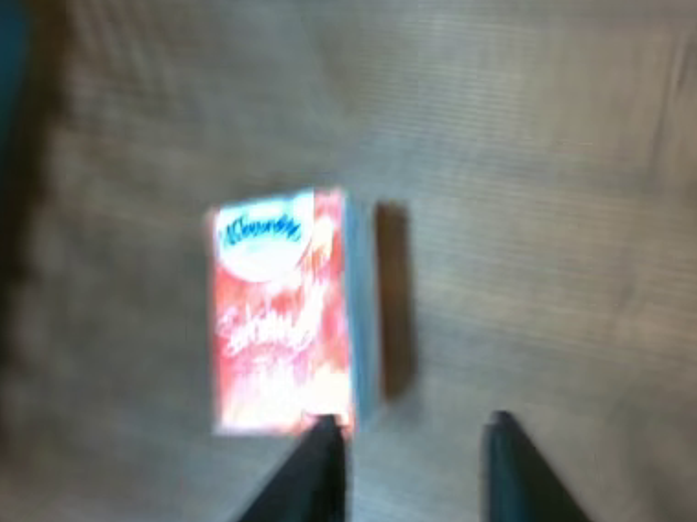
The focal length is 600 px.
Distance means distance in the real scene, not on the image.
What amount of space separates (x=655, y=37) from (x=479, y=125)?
0.196 ft

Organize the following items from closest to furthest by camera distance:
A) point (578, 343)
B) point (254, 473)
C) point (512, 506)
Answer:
point (512, 506), point (578, 343), point (254, 473)

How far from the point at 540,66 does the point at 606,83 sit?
0.071 ft

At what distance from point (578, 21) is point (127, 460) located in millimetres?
238

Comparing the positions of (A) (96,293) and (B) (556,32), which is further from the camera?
(A) (96,293)

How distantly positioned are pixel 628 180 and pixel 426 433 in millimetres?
105

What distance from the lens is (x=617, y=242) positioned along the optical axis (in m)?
0.173

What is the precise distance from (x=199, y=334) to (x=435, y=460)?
0.103 metres

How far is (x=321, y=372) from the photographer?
18.4 centimetres

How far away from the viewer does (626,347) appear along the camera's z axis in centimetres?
17.2

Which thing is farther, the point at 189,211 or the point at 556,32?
the point at 189,211

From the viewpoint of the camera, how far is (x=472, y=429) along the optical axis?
0.633 ft

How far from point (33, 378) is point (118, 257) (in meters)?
0.070

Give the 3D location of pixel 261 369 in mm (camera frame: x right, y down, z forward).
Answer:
(-26, 34, 192)

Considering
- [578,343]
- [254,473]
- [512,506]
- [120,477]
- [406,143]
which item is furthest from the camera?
[120,477]

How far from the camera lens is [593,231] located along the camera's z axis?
17.6 cm

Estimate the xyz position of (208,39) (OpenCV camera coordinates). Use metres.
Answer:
(-0.055, -0.088, 0.240)

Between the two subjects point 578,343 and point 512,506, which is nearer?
point 512,506

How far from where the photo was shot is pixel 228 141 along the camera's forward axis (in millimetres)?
235

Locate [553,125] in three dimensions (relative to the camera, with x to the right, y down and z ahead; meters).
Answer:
(0.065, -0.043, 0.181)

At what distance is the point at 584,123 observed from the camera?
0.581ft

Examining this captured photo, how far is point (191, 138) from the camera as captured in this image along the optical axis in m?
0.243

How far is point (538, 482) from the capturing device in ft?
0.228
